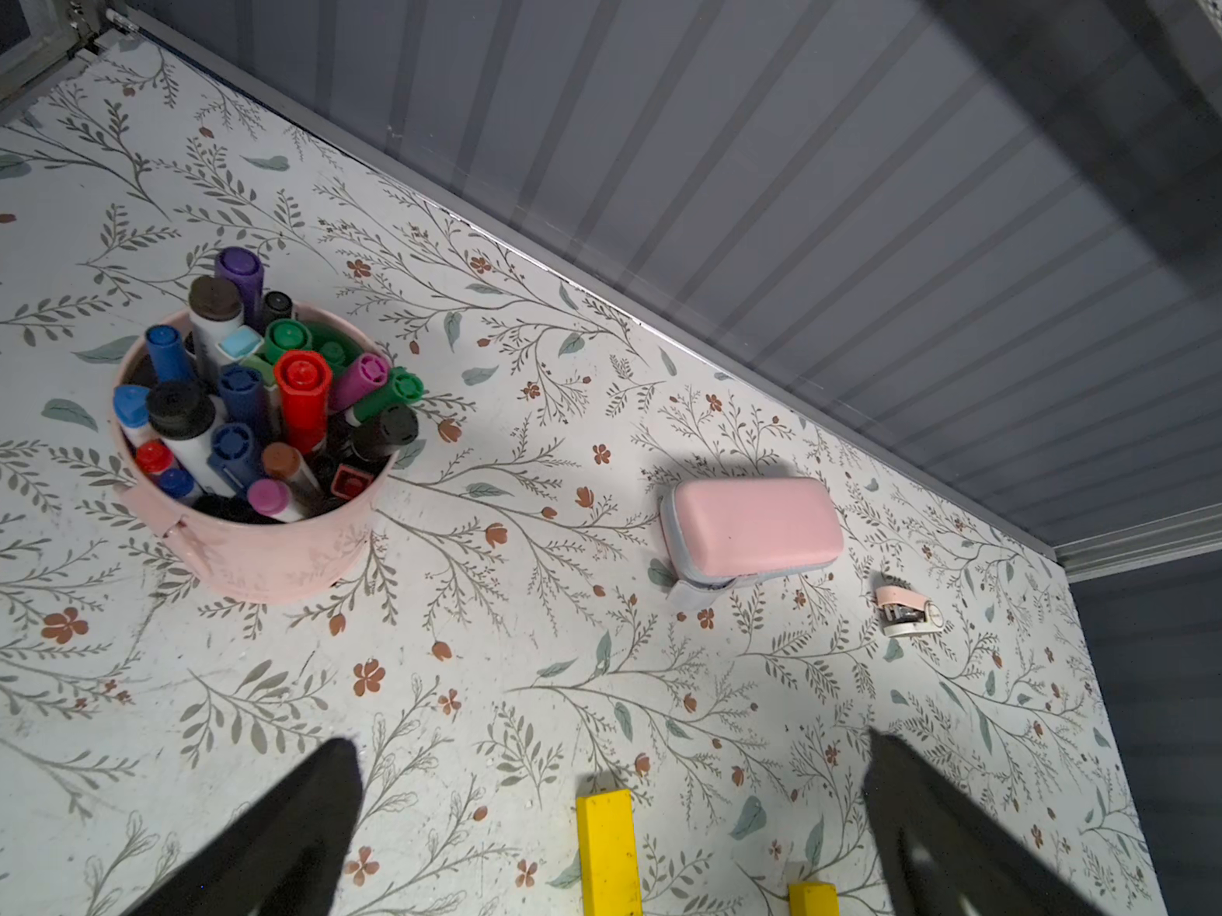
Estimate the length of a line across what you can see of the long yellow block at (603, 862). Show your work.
Real size ≈ 3.1 cm
Opposite edges: (580, 865), (637, 860)
Size in the image = √((637 − 580)² + (865 − 860)²) = 57 px
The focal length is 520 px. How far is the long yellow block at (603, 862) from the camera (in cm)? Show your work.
Depth = focal length × real size / size in the image = 520 × 3.1 / 57 = 28.3 cm
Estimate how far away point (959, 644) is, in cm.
53.2
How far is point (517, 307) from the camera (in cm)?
41.7
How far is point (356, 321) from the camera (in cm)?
34.5
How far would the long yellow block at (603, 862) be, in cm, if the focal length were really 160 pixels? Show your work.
Depth = focal length × real size / size in the image = 160 × 3.1 / 57 = 8.7 cm
